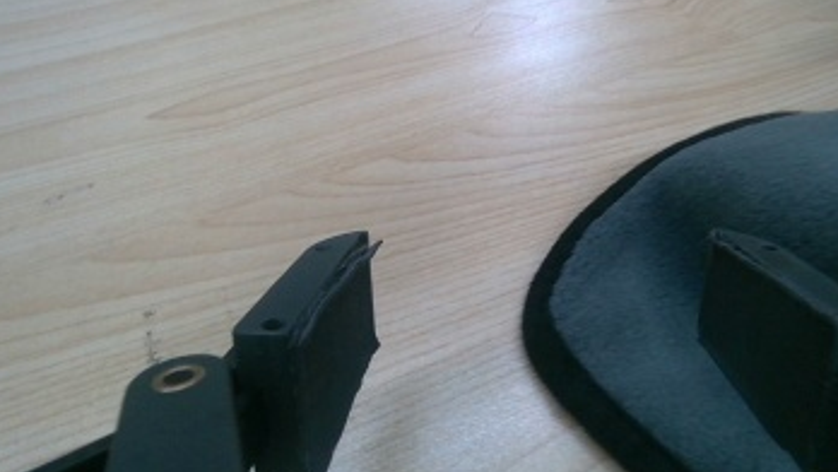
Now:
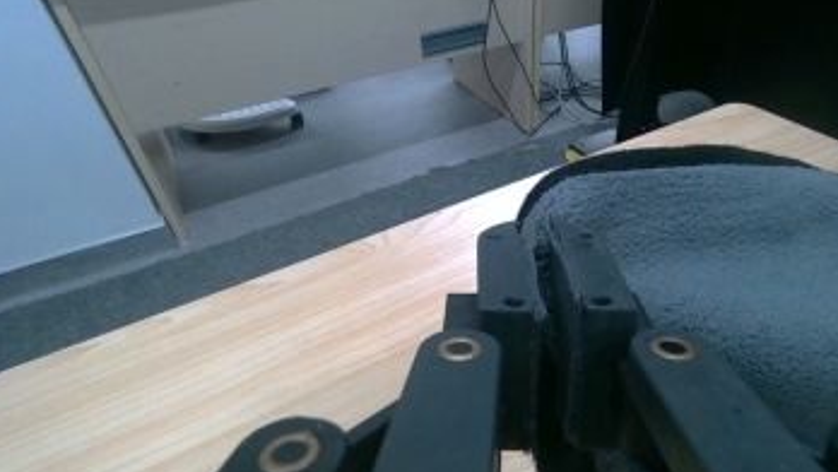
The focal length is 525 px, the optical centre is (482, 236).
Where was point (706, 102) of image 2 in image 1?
out of view
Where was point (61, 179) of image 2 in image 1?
out of view
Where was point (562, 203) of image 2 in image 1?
moved
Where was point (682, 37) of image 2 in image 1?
out of view
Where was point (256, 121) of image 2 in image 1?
out of view
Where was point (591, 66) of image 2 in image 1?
out of view
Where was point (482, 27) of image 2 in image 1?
out of view
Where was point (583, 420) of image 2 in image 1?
on the gripper
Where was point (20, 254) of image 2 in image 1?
out of view
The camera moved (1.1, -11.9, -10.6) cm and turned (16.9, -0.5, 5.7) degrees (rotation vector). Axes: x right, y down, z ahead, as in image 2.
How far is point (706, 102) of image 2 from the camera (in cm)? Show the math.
In image 1: out of view, so can't triangulate
Depth ≈ 166.2 cm
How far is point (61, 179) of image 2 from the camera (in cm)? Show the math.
In image 1: out of view, so can't triangulate
Depth ≈ 120.6 cm
